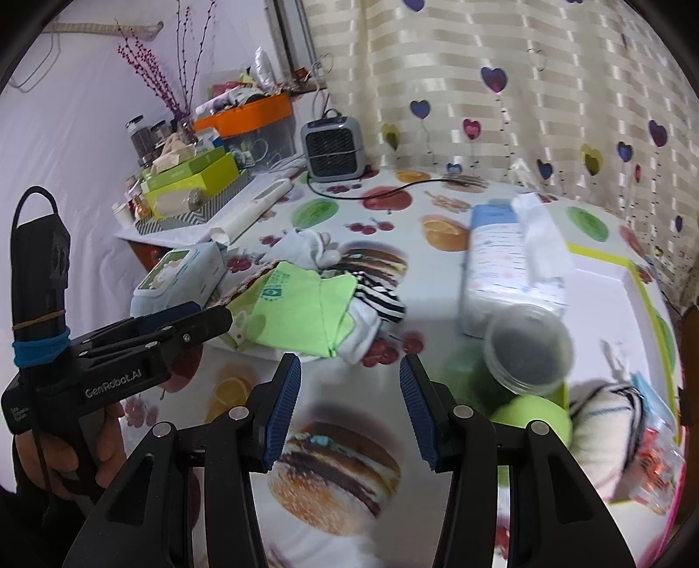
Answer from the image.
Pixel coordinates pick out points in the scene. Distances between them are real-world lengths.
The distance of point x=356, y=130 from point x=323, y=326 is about 0.408 m.
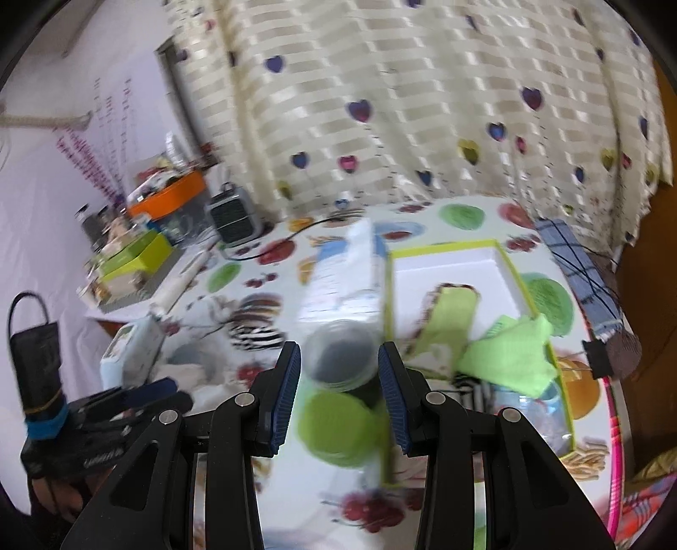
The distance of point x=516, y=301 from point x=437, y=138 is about 0.466 m.
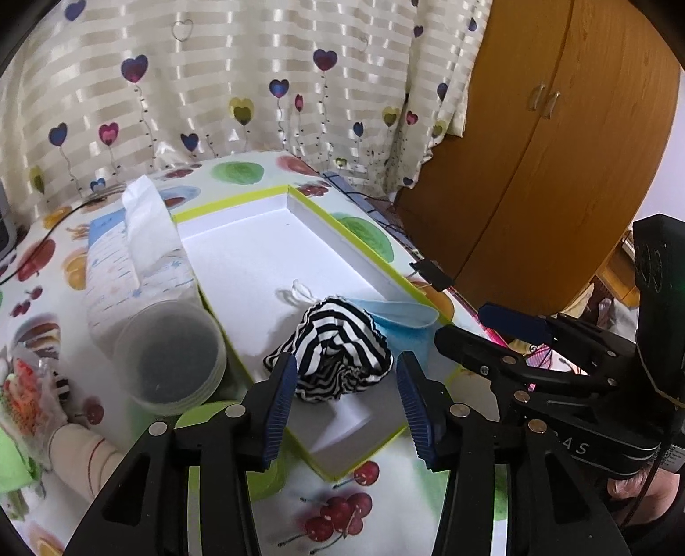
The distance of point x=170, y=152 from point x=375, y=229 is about 0.498 m.
